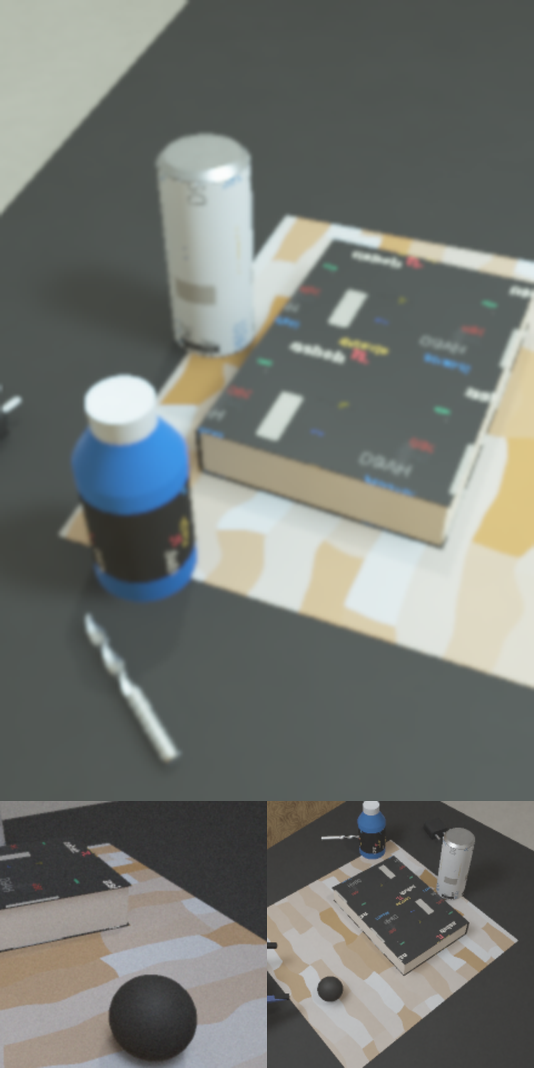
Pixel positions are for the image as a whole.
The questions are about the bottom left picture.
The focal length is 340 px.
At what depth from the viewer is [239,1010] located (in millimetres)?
200

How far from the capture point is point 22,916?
0.231 metres

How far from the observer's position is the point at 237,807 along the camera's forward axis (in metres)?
0.625

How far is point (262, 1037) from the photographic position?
18.4cm

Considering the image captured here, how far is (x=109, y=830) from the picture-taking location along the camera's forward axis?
20.15 inches

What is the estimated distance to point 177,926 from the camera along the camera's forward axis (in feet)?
0.907

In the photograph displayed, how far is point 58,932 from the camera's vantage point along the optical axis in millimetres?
250

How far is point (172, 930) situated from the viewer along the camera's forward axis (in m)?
0.271

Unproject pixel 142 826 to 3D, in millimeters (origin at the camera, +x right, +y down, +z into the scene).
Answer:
(9, -156, 527)
